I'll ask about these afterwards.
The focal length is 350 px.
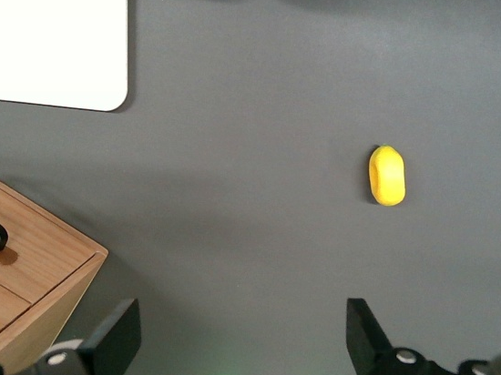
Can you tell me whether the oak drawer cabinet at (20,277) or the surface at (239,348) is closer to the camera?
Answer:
The oak drawer cabinet at (20,277).
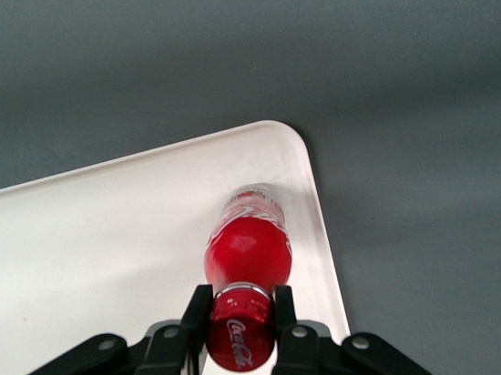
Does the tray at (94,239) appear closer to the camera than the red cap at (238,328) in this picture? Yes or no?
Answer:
No.
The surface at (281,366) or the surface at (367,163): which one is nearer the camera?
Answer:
The surface at (281,366).
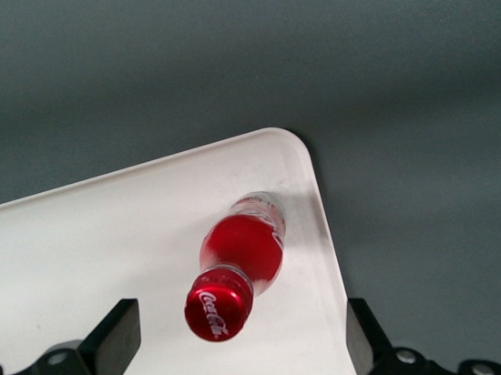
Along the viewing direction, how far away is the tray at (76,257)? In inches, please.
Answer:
13.5in.
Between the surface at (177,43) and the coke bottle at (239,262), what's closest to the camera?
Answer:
The coke bottle at (239,262).
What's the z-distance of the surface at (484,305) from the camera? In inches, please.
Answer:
12.4in.
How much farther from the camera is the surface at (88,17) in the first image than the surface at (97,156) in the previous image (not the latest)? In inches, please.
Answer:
6.5in.
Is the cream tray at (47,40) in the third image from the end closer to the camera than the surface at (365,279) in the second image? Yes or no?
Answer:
No.
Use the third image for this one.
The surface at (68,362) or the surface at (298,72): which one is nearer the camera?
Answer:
The surface at (68,362).
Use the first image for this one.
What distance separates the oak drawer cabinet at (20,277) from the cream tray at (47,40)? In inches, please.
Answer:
12.8in.
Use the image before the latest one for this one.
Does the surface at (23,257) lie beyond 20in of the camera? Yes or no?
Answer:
No.
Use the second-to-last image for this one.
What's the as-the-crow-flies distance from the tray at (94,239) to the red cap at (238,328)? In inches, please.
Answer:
9.6in.
